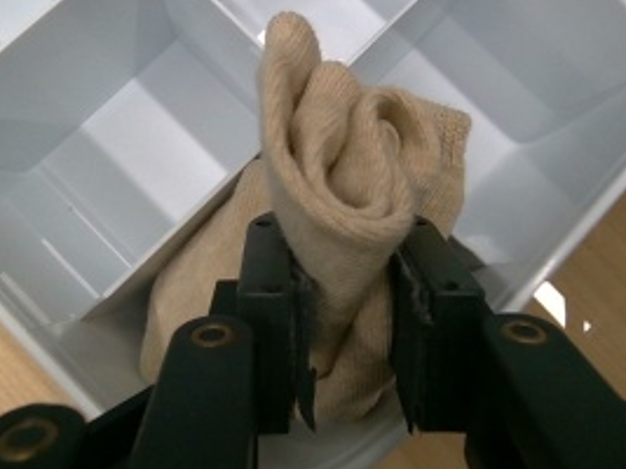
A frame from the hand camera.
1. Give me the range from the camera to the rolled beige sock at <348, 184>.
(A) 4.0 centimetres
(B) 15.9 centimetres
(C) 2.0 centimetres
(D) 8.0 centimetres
(D)
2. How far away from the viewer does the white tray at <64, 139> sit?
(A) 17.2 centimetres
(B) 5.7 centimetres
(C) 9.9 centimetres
(A)
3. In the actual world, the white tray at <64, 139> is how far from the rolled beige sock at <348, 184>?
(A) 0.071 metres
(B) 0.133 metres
(B)
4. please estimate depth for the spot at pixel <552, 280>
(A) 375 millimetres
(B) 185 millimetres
(B)
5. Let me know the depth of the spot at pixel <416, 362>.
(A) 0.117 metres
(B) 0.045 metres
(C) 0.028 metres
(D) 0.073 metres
(D)
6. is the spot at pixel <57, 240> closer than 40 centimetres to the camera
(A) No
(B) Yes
(B)
